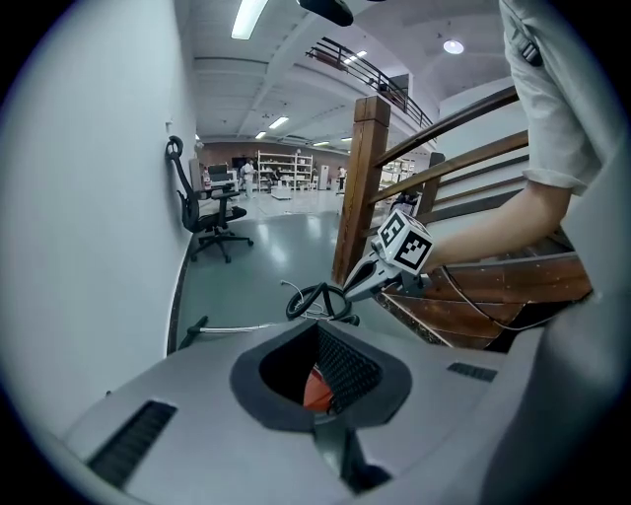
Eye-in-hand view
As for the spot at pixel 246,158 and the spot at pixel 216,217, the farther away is the spot at pixel 246,158.
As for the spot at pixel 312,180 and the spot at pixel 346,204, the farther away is the spot at pixel 312,180.
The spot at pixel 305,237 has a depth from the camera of 203 cm.
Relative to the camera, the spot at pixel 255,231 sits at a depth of 206 cm.
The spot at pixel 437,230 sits 167 cm from the camera.
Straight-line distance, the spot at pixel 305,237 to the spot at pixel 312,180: 439 cm.
